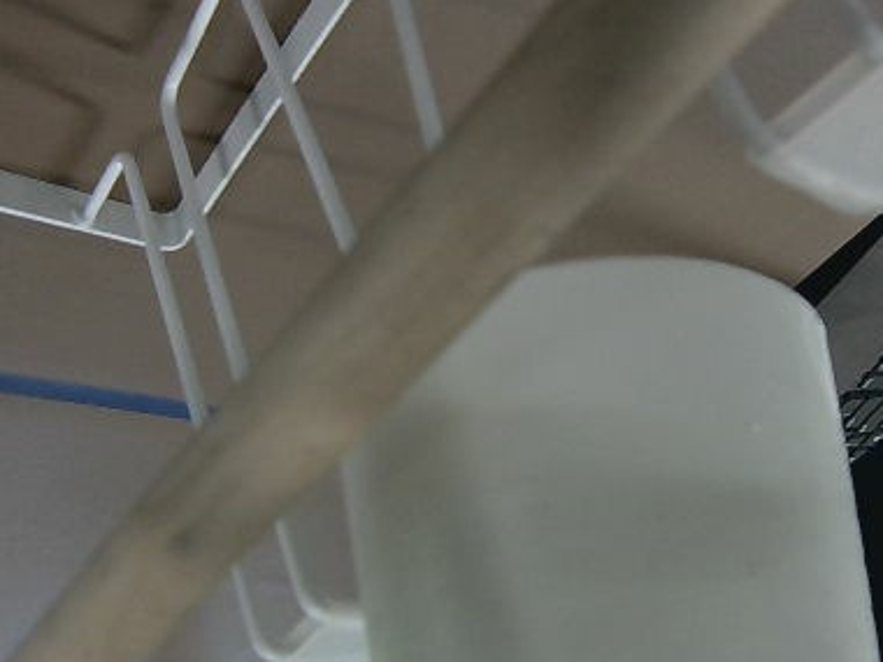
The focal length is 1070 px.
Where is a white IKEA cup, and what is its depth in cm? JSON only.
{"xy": [621, 637], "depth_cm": 11.1}
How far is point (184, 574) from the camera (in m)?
0.122
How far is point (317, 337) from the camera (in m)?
0.102
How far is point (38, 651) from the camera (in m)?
0.135
